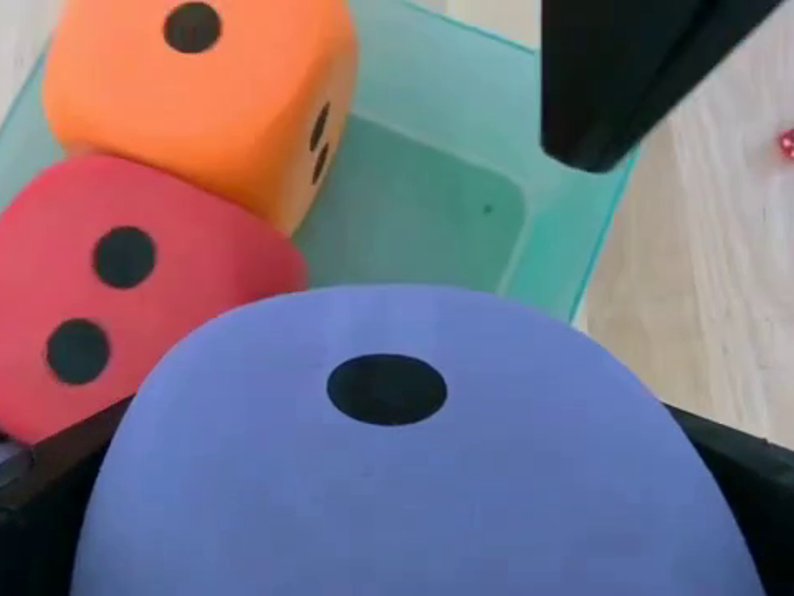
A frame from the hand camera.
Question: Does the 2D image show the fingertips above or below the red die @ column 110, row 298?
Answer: below

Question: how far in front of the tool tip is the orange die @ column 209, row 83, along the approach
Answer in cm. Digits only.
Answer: 6.4

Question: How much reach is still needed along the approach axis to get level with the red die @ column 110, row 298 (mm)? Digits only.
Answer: 37

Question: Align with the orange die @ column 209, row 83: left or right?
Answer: left

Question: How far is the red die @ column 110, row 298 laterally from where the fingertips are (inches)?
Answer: 2.7 to the left

